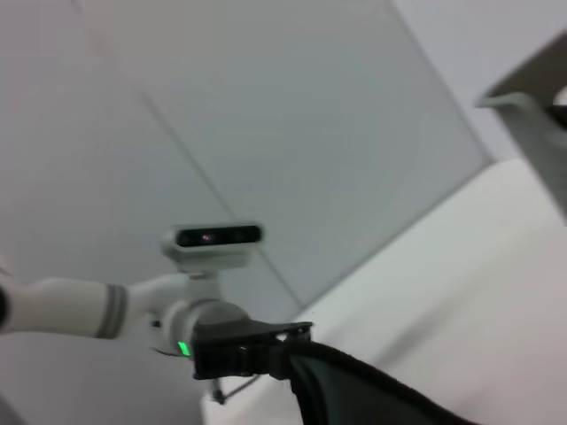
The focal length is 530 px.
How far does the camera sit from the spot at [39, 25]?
0.740m.
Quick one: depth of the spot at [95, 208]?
0.777m.
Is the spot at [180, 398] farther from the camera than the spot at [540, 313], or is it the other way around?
The spot at [180, 398].
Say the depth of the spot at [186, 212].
0.807m.
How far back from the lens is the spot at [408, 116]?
0.899m.
